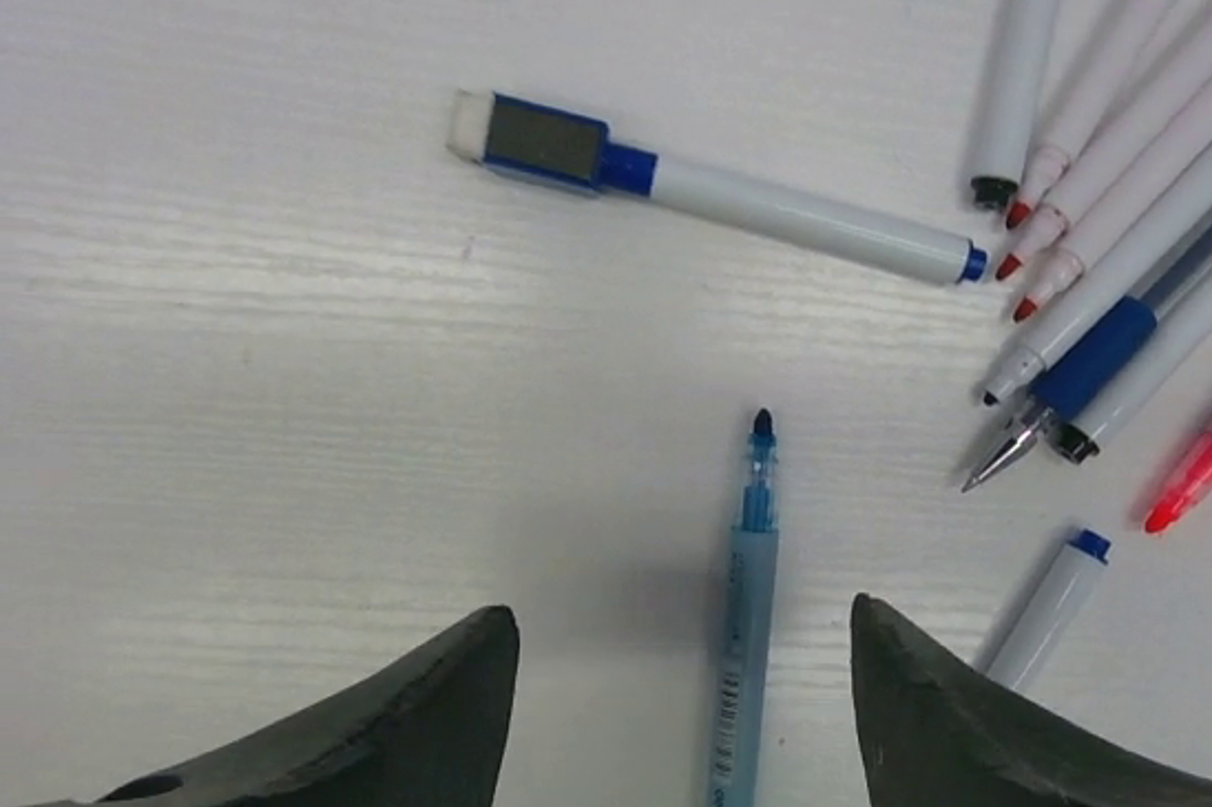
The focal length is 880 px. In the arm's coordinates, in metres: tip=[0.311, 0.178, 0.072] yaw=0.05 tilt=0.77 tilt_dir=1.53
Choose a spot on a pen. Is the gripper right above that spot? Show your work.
Pen: pixel (755, 536)
Spot straight below the gripper: (671, 574)
Gap right in the image ~ 0.018 m
Gap up in the image ~ 0.009 m
Image right, in the arm's axes = (cos(yaw), sin(yaw)) = (cos(0.05), sin(0.05)) = (0.999, 0.050)
Image up, in the arm's axes = (-sin(yaw), cos(yaw)) = (-0.050, 0.999)
Move = gap right * image right + gap up * image up = 0.018 * (0.999, 0.050) + 0.009 * (-0.050, 0.999) = (0.018, 0.010) m
Target = tip + move = (0.311, 0.178) + (0.018, 0.010) = (0.329, 0.188) m
Length of the move = sqrt(0.018**2 + 0.010**2) = 0.021 m
Lined up (within 0.02 m)? 0.021 >= 0.02, so no
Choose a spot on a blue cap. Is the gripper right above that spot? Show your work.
Blue cap: pixel (1089, 542)
Spot straight below the gripper: (671, 574)
Gap right in the image ~ 0.096 m
Gap up in the image ~ 0.005 m
Image right, in the arm's axes = (cos(yaw), sin(yaw)) = (cos(0.05), sin(0.05)) = (0.999, 0.050)
Image up, in the arm's axes = (-sin(yaw), cos(yaw)) = (-0.050, 0.999)
Move = gap right * image right + gap up * image up = 0.096 * (0.999, 0.050) + 0.005 * (-0.050, 0.999) = (0.096, 0.010) m
Target = tip + move = (0.311, 0.178) + (0.096, 0.010) = (0.407, 0.188) m
Length of the move = sqrt(0.096**2 + 0.010**2) = 0.097 m
Lined up (within 0.02 m)? 0.097 >= 0.02, so no
